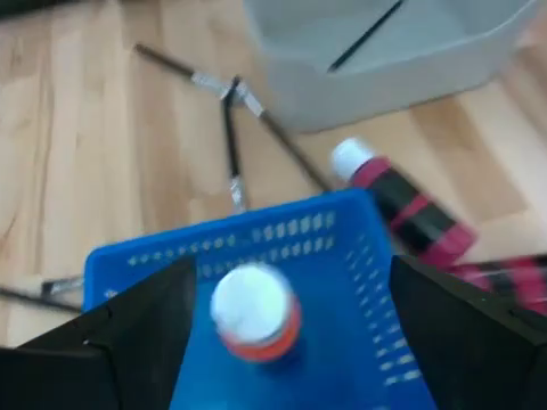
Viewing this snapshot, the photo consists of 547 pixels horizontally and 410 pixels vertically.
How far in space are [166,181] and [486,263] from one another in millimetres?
219

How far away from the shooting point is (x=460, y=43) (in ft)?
0.798

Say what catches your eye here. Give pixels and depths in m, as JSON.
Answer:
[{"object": "upright paint bottle", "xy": [253, 313], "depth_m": 0.127}]

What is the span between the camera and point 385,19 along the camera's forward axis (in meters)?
0.341

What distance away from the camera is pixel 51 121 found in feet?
1.067

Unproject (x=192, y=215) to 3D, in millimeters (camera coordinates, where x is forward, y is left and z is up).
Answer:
(265, 59, -8)

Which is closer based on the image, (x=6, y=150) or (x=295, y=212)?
(x=295, y=212)

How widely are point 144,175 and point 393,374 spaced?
219 millimetres

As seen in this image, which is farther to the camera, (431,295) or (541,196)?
(541,196)

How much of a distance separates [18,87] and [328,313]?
0.359m

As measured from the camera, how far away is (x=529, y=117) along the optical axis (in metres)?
0.279

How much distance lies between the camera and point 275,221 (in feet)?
0.659

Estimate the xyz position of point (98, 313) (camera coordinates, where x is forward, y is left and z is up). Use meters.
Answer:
(0.068, 0.033, -0.021)

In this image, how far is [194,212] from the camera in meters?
0.267

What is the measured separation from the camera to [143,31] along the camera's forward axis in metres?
0.374

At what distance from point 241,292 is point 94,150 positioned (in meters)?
0.234

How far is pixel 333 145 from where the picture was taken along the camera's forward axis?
28.3 cm

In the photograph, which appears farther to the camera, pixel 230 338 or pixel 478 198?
pixel 478 198
